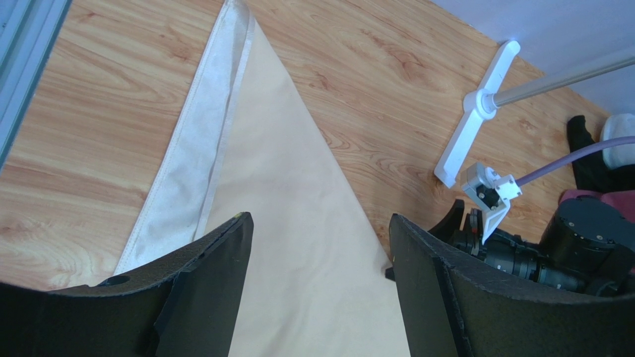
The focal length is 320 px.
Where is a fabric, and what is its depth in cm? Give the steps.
Position in the image: (318, 310)
Endpoints: (210, 213), (350, 187)
Apparent size = √((350 − 210)² + (213 − 187)²) = 142 px
Actual size ≈ 18.3 cm
Depth = focal length × actual size / apparent size = 320 × 18.3 / 142 = 41.2 cm
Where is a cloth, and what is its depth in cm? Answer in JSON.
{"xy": [601, 180], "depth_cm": 70.3}
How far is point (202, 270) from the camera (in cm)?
8.8
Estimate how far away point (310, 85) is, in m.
0.439
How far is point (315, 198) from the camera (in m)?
0.415
